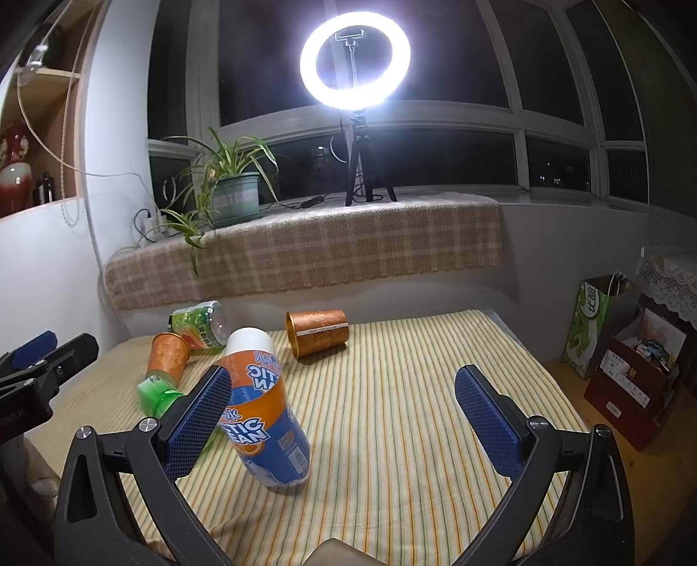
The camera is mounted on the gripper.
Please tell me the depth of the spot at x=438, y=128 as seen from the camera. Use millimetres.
1035

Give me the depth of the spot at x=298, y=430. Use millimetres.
194

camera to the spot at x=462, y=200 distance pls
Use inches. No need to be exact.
18

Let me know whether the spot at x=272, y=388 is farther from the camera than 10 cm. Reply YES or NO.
YES.

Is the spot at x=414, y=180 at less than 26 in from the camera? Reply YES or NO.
NO.

